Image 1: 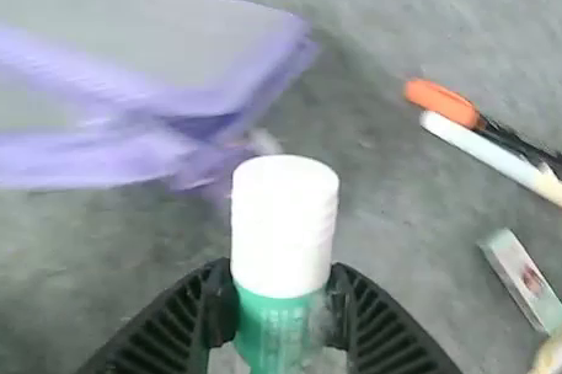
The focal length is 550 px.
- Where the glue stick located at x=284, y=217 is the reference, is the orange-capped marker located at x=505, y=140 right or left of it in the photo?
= right
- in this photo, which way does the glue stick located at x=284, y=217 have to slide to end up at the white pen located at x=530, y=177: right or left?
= right
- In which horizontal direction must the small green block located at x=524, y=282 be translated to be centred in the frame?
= left
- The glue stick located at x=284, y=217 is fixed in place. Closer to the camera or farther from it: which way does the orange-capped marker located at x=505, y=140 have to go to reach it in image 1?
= closer
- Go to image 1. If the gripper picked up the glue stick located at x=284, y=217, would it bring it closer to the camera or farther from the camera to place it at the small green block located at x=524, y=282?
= farther
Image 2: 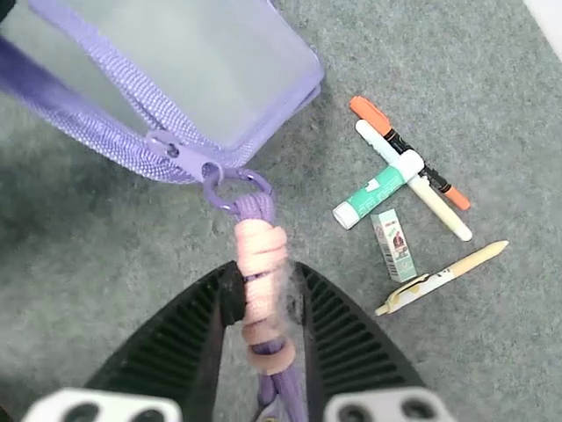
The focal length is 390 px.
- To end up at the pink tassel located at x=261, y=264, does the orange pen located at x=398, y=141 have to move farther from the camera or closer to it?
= closer
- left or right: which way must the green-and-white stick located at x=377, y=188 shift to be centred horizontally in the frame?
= left
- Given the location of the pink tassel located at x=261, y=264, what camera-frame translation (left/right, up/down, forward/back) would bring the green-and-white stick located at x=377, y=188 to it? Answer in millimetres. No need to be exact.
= left by 78, down by 35, back by 186
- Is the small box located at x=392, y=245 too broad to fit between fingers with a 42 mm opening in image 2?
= no
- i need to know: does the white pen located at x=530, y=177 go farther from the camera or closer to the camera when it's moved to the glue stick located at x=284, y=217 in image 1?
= closer
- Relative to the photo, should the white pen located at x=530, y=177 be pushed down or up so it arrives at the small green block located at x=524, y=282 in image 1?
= down
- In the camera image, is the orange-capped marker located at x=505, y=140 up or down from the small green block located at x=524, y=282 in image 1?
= up
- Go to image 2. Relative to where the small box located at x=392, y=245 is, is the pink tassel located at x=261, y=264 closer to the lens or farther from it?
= closer
